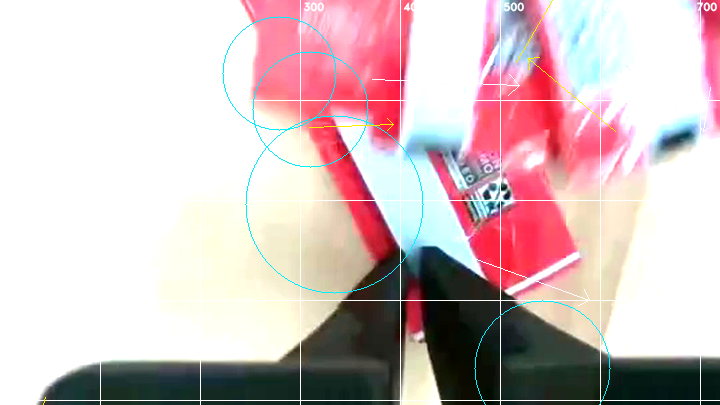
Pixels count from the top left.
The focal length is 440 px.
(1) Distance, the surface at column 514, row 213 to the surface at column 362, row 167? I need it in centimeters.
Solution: 3.8
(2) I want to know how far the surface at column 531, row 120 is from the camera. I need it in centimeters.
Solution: 9.7
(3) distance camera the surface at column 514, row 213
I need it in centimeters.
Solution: 10.2
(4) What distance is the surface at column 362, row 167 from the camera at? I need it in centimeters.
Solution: 10.1
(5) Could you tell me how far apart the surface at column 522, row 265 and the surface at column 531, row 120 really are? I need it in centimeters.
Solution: 3.4
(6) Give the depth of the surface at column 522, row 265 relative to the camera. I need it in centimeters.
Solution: 10.3
